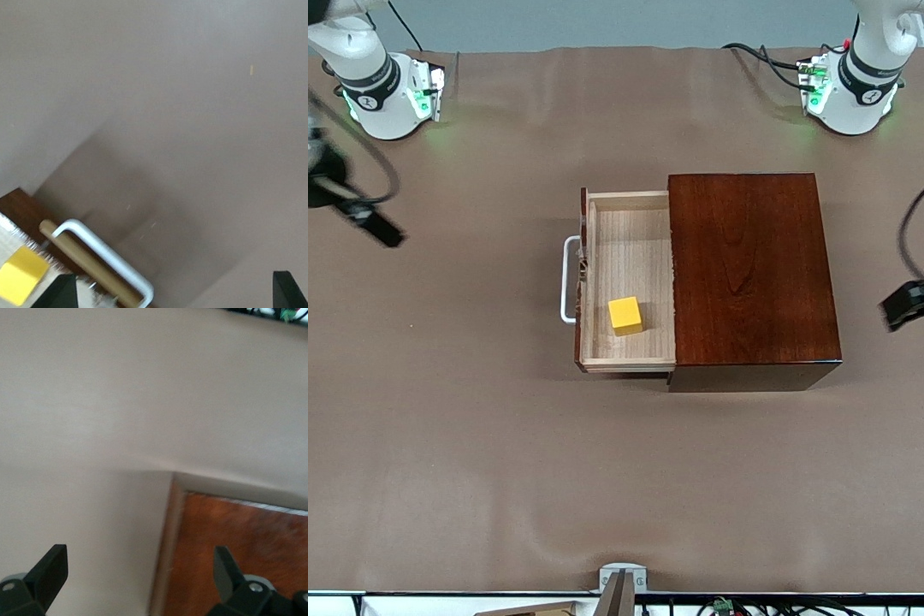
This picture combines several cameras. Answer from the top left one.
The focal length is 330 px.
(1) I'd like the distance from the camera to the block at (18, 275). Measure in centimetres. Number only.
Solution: 44.3
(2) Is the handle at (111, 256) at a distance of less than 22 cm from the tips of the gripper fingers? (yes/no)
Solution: No.
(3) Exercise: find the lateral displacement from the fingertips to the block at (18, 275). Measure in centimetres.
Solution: left by 22.7
